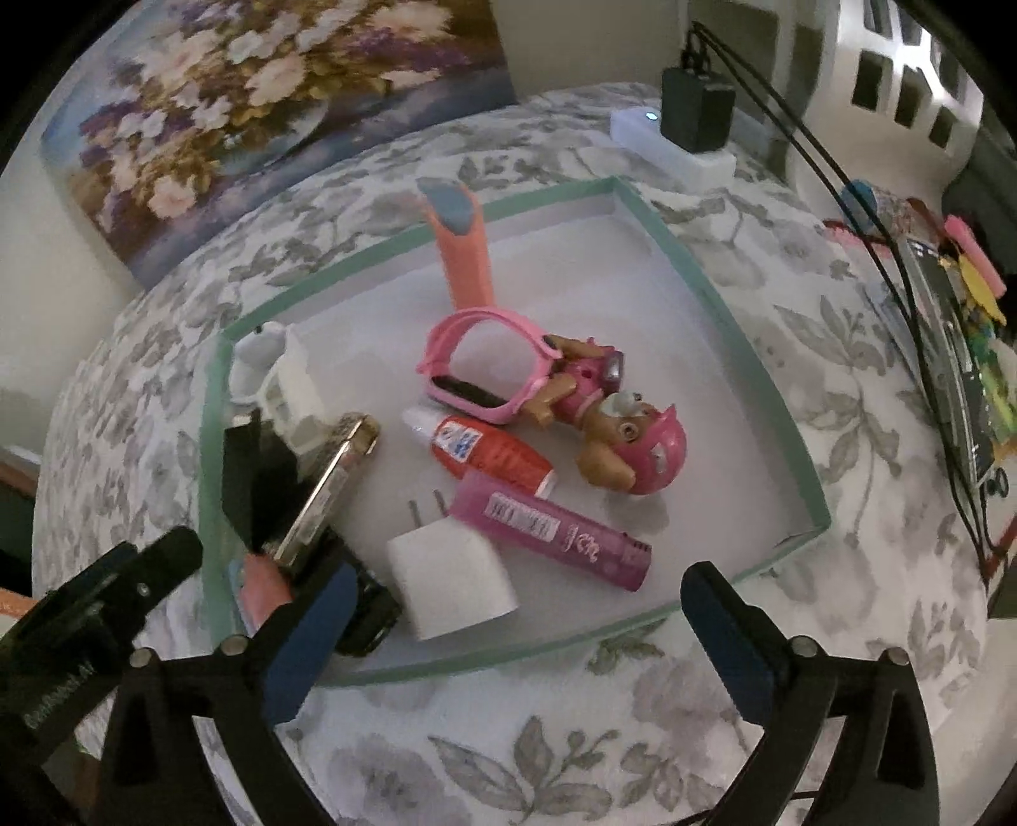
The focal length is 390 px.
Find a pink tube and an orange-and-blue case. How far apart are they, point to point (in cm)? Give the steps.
Pink tube: at (553, 528), depth ≈ 14.0 cm
Orange-and-blue case: at (461, 248), depth ≈ 15.8 cm
Difference in the image plane ≈ 12.4 cm
Depth difference = 15.8 - 14.0 = 1.8 cm
Distance = √(difference in the image plane² + depth difference²) = √(12.4² + 1.8²) = 12.5 cm
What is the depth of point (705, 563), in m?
0.09
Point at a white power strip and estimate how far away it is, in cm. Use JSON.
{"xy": [674, 147], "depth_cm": 21.4}
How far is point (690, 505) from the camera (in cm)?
15.7
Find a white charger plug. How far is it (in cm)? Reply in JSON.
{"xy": [452, 585], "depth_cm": 13.6}
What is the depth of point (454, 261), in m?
0.17
